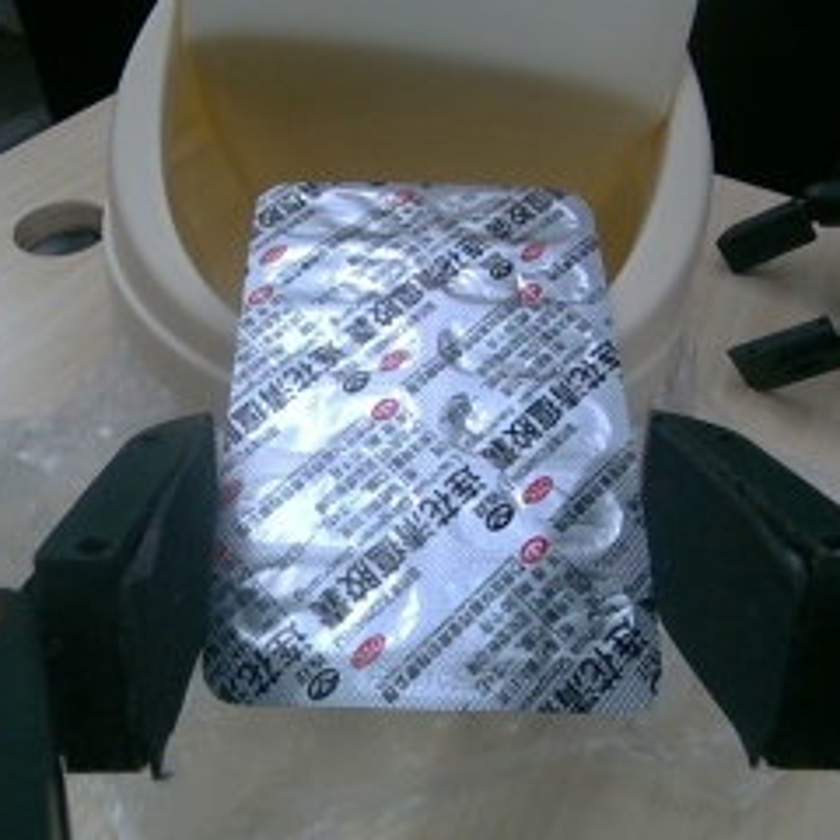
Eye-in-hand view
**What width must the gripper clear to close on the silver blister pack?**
About 0.053 meters

